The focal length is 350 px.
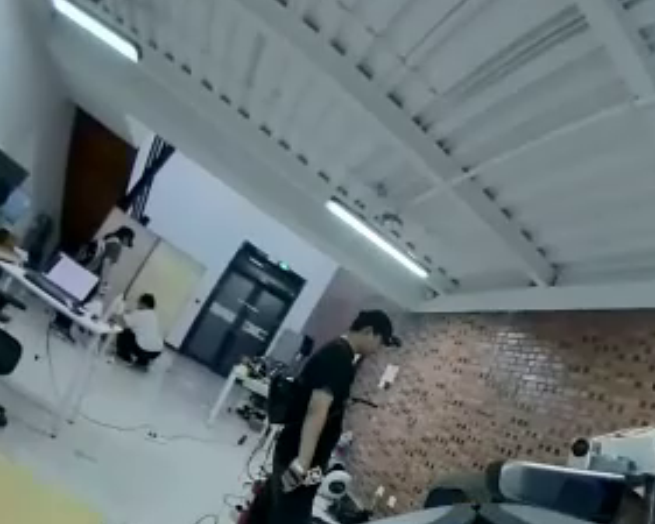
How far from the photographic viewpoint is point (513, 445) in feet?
6.307

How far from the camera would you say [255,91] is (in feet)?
10.282

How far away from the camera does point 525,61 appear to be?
4.934 ft

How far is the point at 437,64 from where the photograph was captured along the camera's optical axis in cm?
187.5

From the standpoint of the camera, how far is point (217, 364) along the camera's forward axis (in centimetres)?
537.3

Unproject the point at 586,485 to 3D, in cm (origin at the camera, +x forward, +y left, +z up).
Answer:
(14.1, -14.4, -13.2)

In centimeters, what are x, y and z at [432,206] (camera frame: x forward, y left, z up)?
(303.3, -88.5, 51.1)

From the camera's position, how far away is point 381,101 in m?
2.282

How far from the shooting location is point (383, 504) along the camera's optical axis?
8.932ft

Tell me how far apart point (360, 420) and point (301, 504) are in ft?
8.267

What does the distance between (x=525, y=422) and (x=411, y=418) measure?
4.412 feet

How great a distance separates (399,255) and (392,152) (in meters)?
0.943

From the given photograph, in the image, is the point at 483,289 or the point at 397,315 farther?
the point at 397,315

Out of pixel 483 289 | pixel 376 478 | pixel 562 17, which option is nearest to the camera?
pixel 562 17

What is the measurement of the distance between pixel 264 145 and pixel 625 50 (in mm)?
3172

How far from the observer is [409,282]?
4300 millimetres

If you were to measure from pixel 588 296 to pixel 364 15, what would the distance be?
239.9 cm

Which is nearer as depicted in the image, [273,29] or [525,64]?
[525,64]

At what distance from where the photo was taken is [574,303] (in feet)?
7.181

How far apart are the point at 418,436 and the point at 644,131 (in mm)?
2922

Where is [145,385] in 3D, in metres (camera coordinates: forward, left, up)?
(4.071, 2.174, -1.317)

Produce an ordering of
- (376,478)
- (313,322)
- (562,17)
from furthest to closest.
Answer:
1. (313,322)
2. (376,478)
3. (562,17)

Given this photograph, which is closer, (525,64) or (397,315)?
(525,64)
